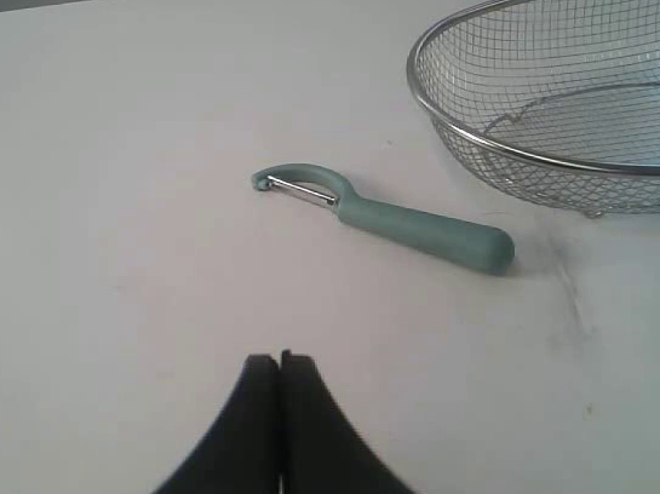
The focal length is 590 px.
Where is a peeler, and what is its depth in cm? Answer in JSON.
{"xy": [400, 218], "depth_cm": 32.4}
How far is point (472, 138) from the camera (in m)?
0.34
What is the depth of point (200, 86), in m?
0.50
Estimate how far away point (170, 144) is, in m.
0.43
